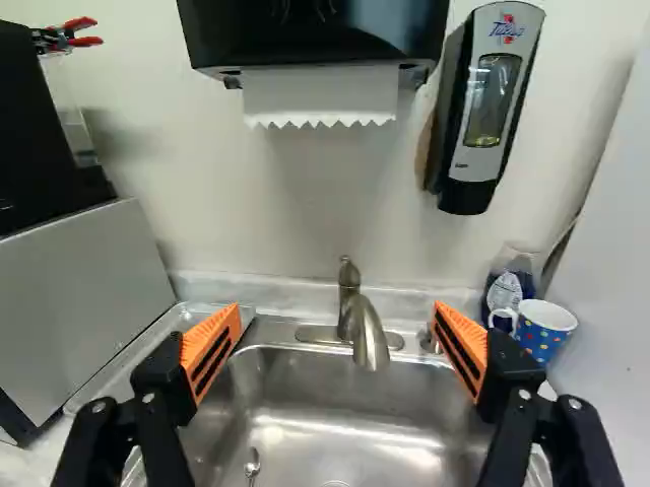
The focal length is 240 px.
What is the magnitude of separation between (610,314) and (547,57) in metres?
0.399

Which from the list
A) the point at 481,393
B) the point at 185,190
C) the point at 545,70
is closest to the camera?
the point at 481,393

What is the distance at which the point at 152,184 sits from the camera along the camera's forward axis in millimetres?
559

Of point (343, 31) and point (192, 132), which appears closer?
point (343, 31)

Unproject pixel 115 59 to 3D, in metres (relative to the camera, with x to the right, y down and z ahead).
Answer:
(-0.421, -0.377, 0.442)

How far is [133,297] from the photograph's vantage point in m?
0.503

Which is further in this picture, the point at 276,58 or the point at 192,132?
the point at 192,132

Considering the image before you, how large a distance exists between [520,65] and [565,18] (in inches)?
5.70

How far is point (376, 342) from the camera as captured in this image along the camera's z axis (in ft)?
1.019

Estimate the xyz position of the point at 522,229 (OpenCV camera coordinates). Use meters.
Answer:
(0.376, -0.051, 0.477)

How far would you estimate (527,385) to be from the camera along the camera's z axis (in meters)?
0.106

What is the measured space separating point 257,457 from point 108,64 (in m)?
0.849

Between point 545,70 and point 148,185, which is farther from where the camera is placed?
point 148,185

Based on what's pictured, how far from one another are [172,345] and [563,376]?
1.920 ft

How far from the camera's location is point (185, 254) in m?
0.638

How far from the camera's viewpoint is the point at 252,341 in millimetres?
543

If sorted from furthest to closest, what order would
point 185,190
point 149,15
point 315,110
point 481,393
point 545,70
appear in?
point 185,190
point 149,15
point 545,70
point 315,110
point 481,393

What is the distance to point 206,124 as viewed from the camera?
483mm

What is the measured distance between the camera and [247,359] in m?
0.526

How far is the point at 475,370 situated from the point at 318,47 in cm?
29.6

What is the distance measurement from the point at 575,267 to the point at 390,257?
0.326m

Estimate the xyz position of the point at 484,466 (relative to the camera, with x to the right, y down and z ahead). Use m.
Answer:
(0.051, 0.072, 0.080)

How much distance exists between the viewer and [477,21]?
29.0 cm
